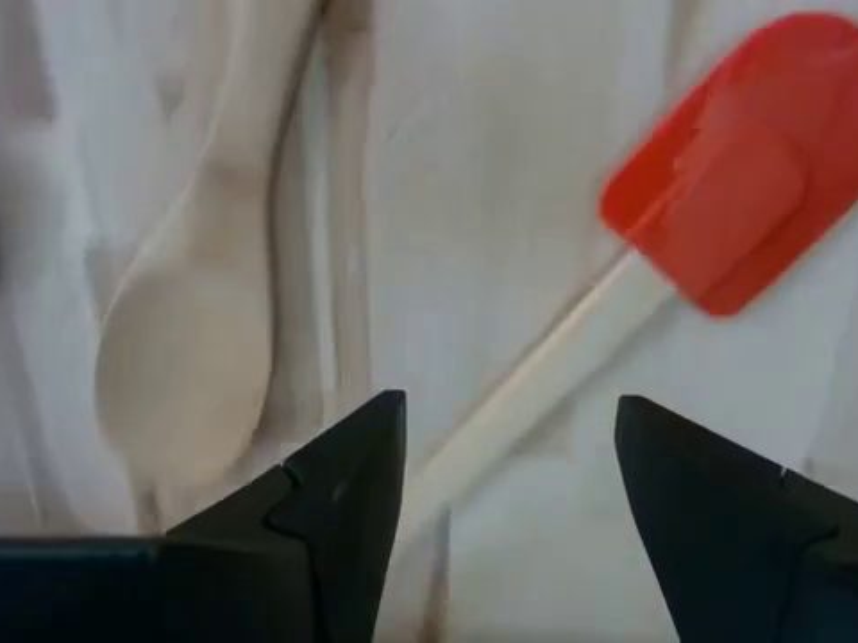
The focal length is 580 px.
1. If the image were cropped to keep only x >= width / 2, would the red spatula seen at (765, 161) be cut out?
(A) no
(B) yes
(A)
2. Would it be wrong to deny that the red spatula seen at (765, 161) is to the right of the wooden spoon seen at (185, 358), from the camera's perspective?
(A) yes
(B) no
(A)
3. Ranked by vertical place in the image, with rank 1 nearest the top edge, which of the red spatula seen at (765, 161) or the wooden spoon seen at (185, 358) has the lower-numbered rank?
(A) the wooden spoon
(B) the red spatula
(B)
